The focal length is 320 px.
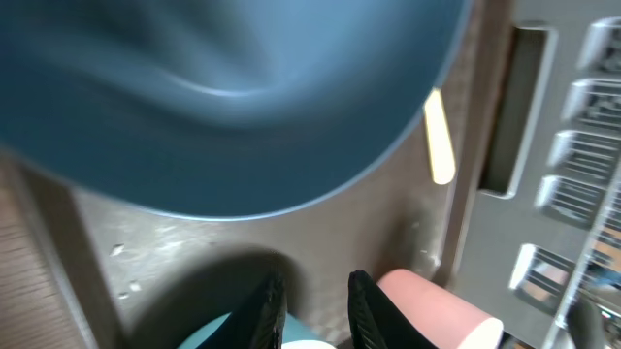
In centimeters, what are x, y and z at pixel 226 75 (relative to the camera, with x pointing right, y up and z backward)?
(-4.0, 4.7, -14.6)

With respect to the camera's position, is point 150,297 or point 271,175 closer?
point 271,175

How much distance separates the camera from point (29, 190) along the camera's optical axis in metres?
0.121

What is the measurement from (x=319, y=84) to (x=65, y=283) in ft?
0.502

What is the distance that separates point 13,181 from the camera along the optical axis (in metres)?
0.118

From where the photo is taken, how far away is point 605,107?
231 mm

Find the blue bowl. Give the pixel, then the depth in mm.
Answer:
(224, 88), 148 mm

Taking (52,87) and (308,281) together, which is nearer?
(52,87)

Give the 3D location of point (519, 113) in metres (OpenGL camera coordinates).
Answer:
(0.182, 0.054, -0.276)

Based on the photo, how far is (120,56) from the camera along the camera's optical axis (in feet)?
0.395

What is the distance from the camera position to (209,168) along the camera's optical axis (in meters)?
0.127

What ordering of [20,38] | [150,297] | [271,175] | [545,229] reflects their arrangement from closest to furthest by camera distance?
1. [20,38]
2. [271,175]
3. [150,297]
4. [545,229]

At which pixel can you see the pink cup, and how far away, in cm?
(437, 310), 23.0 cm

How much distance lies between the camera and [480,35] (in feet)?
0.784

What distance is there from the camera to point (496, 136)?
303mm

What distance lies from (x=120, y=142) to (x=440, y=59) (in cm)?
14.6

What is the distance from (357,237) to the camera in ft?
0.793

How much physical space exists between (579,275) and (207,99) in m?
0.325

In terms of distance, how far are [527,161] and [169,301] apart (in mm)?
298
